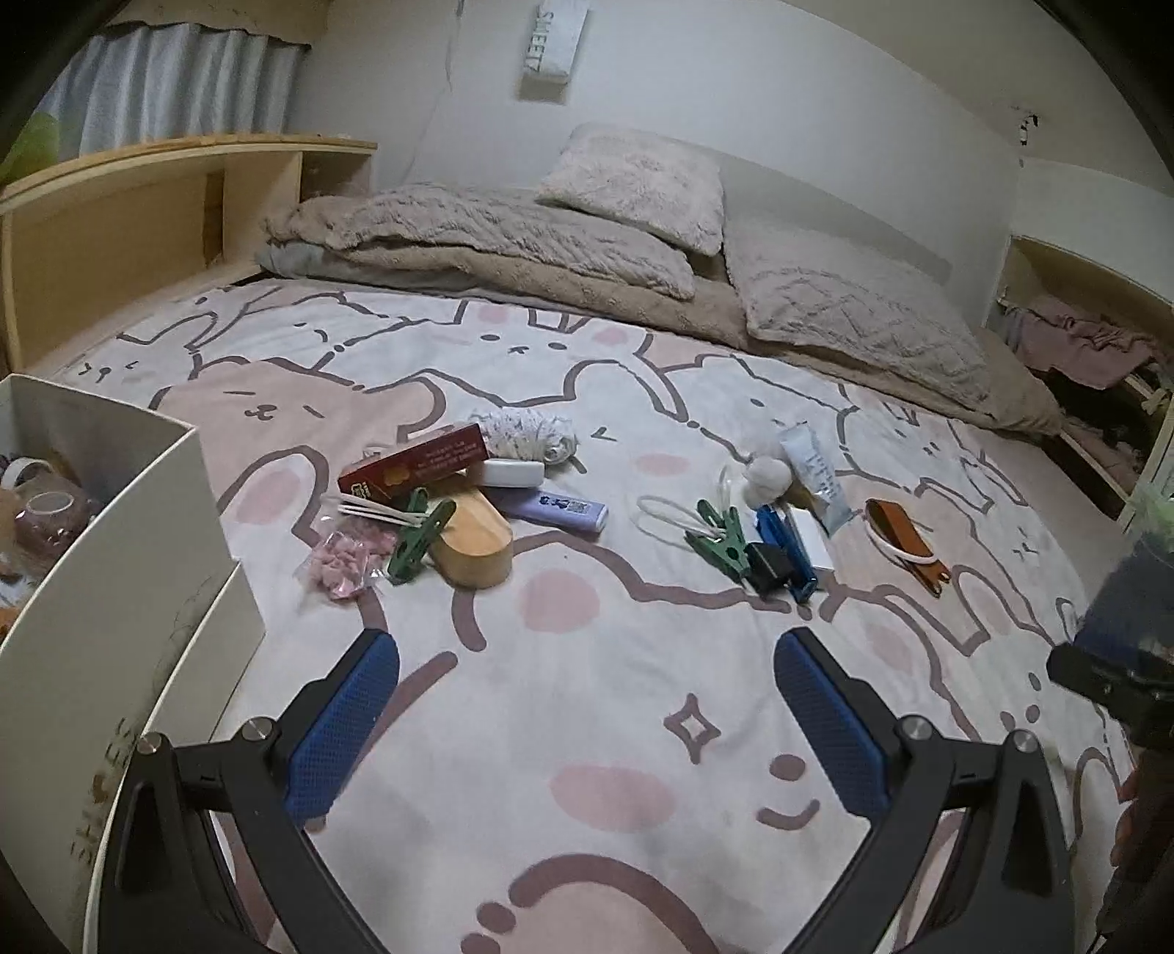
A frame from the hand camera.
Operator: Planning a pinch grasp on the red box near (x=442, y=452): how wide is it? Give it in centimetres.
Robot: 2.5 centimetres.
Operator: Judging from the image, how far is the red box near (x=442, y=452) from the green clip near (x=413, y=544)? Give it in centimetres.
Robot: 5.6 centimetres.
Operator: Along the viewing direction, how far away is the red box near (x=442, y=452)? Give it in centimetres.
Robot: 24.7 centimetres.
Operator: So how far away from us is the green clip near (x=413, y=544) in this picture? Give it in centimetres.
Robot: 22.5 centimetres.
